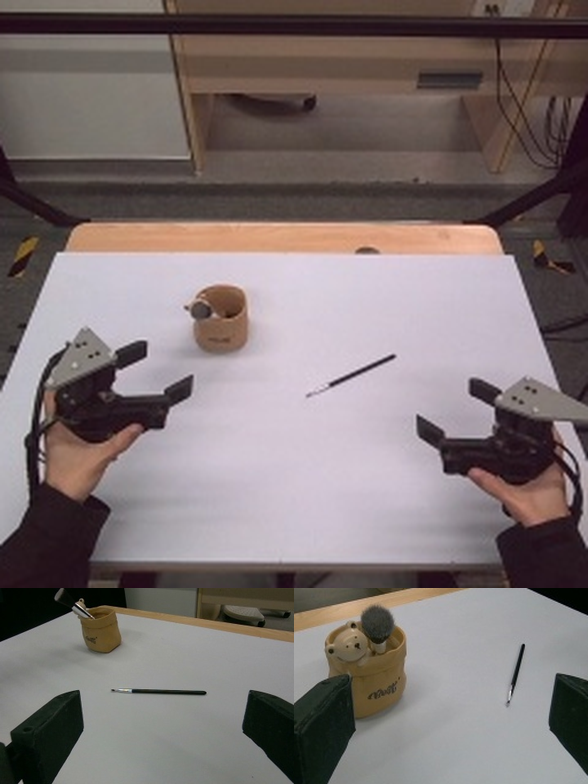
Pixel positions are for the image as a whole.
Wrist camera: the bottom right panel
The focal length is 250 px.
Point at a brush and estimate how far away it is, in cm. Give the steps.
Pixel: (378, 625)
Edge pixels: (369, 606), (386, 640)
Apparent span = √((386 − 369)² + (640 − 606)²) = 38 px
Real span ≈ 2.6 cm
Distance = focal length × real span ÷ apparent span = 250 × 2.6 ÷ 38 = 17.1 cm
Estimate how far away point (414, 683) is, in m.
0.315
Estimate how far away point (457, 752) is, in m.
0.246
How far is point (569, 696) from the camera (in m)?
0.086
